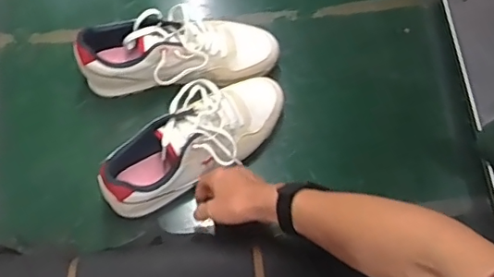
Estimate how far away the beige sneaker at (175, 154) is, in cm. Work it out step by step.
Opposite edges: (102, 195), (282, 90)
Real size across the view: about 29.5 cm
Apparent size = sqrt((282 - 102)^2 + (195 - 90)^2) = 208 px
Focal length: about 520 px
Depth = focal length * real size / apparent size = 520 * 29.5 / 208 = 73.8 cm
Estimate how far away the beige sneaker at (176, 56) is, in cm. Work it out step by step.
Opposite edges: (75, 59), (275, 38)
Real size across the view: about 30.2 cm
Apparent size = sqrt((275 - 75)^2 + (59 - 38)^2) = 201 px
Depth = focal length * real size / apparent size = 520 * 30.2 / 201 = 78.1 cm
